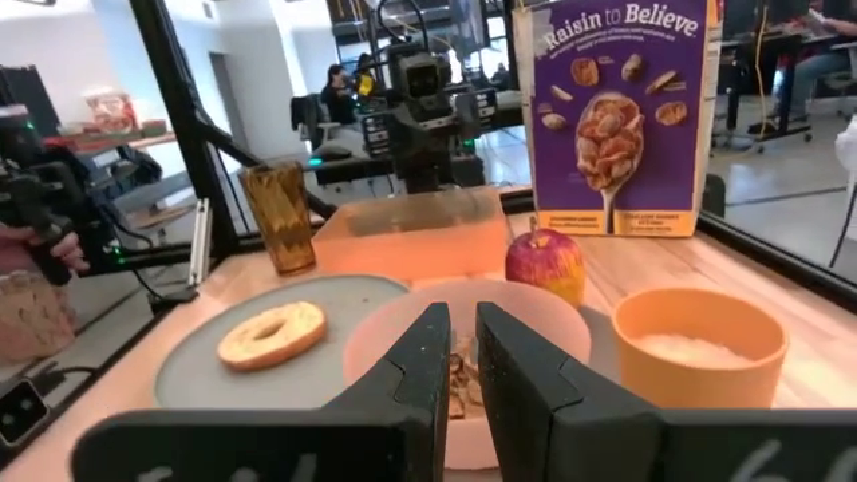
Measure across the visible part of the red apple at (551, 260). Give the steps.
Actual size ~ 7.3 cm
Opposite edges: (511, 245), (584, 274)
Size in pixels = sqrt((584 - 511)**2 + (274 - 245)**2) = 79 px
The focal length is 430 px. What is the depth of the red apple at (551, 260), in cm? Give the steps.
Depth = focal length * actual size / size in pixels = 430 * 7.3 / 79 = 39.7 cm
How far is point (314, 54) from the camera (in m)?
5.22
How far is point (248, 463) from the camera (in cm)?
3.6
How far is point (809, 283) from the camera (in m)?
0.41
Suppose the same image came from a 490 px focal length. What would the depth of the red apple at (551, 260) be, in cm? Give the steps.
Depth = focal length * actual size / size in pixels = 490 * 7.3 / 79 = 45.3 cm
